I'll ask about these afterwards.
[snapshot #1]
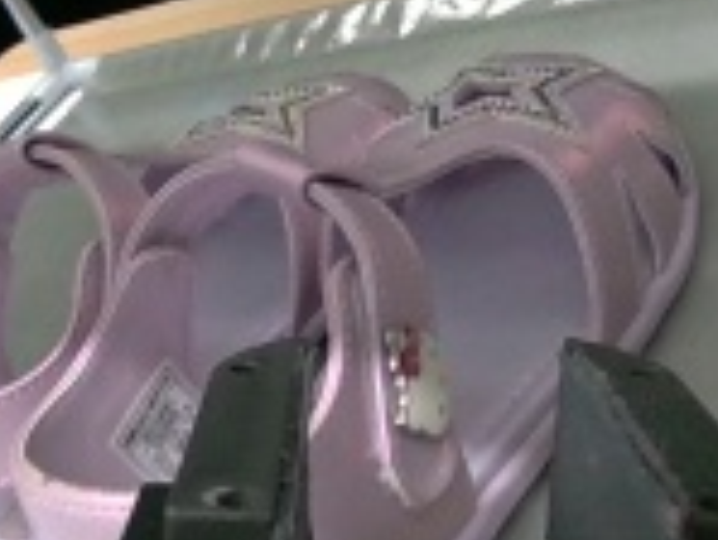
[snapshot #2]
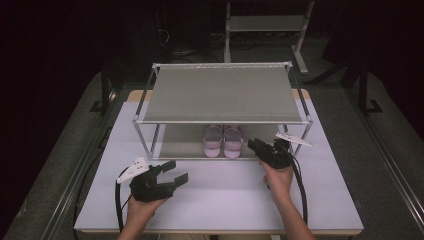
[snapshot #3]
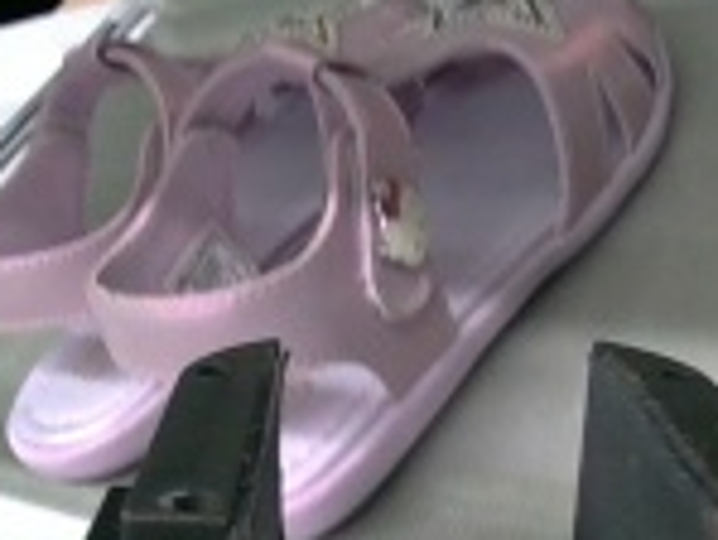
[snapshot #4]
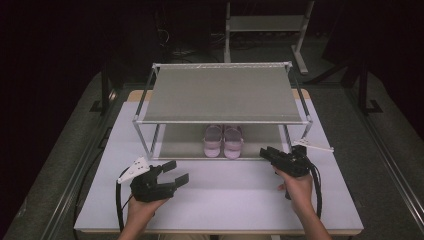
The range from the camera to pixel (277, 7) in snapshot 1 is 0.45 m.
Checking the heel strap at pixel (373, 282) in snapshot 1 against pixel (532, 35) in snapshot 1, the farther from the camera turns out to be pixel (532, 35) in snapshot 1.
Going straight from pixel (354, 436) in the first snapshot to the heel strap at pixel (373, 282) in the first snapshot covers 0.02 m.
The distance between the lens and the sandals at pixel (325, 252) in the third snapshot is 0.18 m.
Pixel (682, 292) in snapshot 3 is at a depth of 0.22 m.
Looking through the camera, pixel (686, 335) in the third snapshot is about 0.21 m away.
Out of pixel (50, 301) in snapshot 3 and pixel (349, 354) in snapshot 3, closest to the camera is pixel (349, 354) in snapshot 3.
